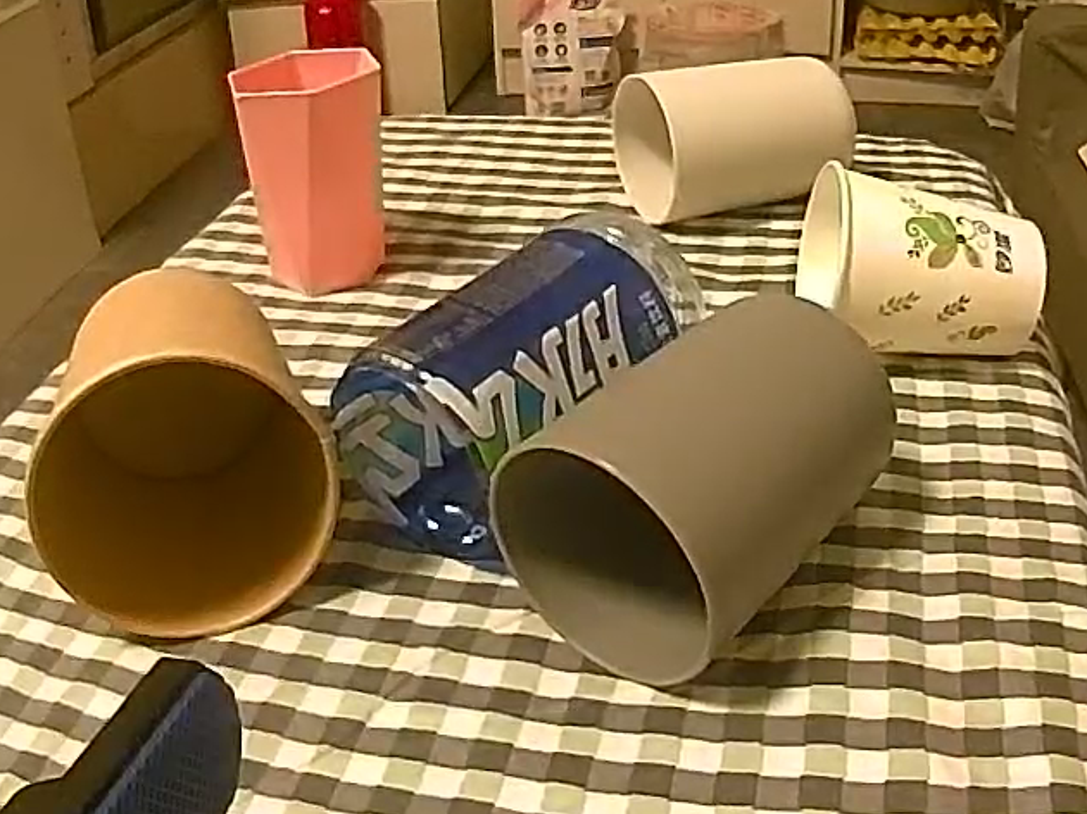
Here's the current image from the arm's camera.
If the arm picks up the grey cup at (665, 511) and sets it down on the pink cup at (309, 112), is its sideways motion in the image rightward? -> no
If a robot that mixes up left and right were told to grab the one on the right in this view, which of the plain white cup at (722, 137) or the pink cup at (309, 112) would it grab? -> the pink cup
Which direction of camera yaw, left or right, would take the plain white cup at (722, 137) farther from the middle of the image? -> left
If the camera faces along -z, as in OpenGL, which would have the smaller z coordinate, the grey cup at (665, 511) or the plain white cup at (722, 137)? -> the plain white cup
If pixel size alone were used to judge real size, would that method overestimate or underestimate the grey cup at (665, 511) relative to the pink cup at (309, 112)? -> overestimate
